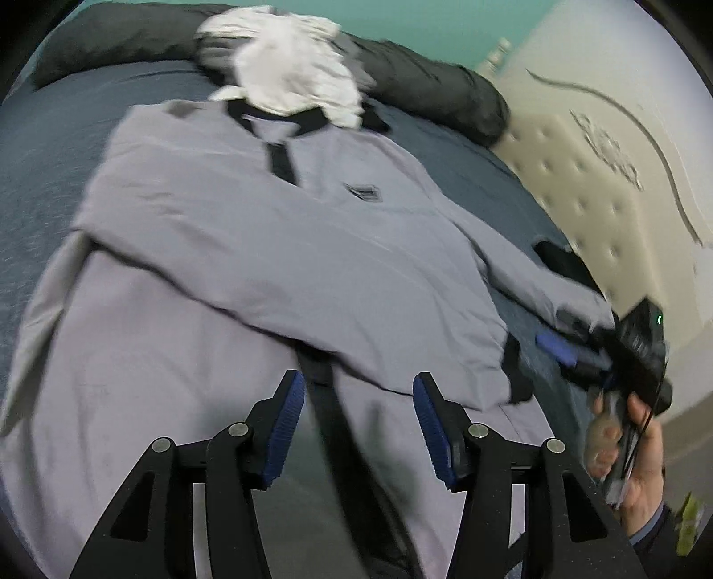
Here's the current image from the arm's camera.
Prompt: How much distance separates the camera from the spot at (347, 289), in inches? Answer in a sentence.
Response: The camera sees the spot at (347, 289) at a depth of 9.5 inches.

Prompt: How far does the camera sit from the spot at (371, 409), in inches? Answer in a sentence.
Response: Relative to the camera, the spot at (371, 409) sits at a depth of 7.4 inches.

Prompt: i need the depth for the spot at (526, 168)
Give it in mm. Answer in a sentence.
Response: The estimated depth of the spot at (526, 168) from the camera is 801 millimeters.

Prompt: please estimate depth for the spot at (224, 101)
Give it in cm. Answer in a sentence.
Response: In this image, the depth of the spot at (224, 101) is roughly 31.9 centimeters.

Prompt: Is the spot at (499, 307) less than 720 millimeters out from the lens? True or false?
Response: true

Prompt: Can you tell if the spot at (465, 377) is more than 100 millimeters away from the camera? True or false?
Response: true

